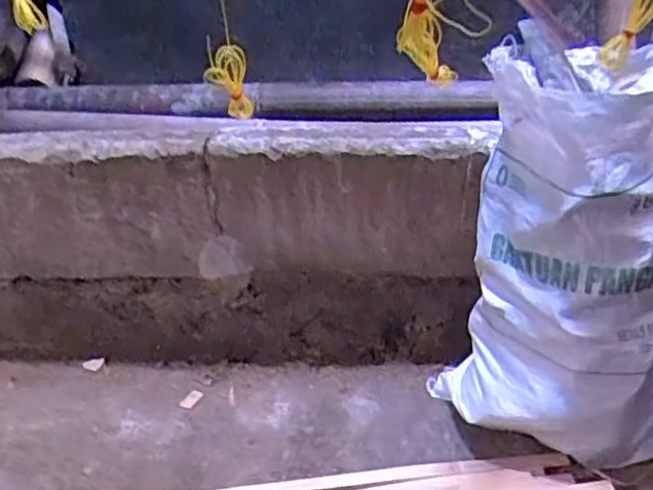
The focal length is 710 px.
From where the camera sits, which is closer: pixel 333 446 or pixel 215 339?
pixel 333 446

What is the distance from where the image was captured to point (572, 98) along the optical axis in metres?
0.676

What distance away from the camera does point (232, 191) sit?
0.939 metres

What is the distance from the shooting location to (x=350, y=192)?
0.932 meters

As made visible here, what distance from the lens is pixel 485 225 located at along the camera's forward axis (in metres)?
0.847

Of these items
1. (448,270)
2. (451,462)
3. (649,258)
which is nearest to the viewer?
(649,258)

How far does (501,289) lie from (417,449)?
9.68 inches

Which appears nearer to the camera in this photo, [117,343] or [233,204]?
[233,204]

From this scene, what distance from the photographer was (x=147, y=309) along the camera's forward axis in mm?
1034

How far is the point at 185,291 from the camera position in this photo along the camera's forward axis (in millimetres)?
1017

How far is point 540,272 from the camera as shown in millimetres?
779

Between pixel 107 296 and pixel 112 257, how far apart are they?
2.65 inches

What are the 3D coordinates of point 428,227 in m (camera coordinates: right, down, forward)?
(0.138, -0.023, 0.954)

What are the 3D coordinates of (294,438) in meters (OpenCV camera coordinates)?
(-0.043, 0.257, 0.939)

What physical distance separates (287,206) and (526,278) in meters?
0.330

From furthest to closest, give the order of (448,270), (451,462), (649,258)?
(448,270)
(451,462)
(649,258)

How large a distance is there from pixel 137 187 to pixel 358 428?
430 mm

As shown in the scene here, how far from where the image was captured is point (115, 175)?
36.64 inches

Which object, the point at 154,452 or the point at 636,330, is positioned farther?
the point at 154,452

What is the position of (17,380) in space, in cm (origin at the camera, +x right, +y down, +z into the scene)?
(-45.1, 19.9, 105.6)

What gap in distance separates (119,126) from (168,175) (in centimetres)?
10.4

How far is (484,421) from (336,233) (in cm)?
31.4

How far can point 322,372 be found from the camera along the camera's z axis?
1.056 m
